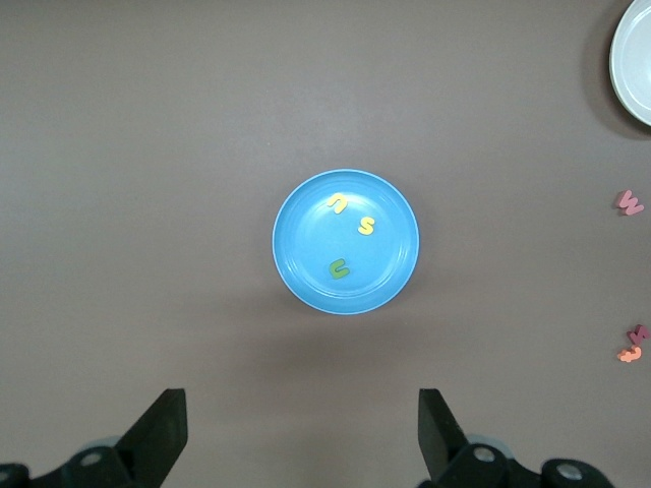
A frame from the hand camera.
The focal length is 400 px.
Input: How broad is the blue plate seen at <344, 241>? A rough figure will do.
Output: 20cm wide.
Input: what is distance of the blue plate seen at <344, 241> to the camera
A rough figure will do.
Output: That's 55cm.
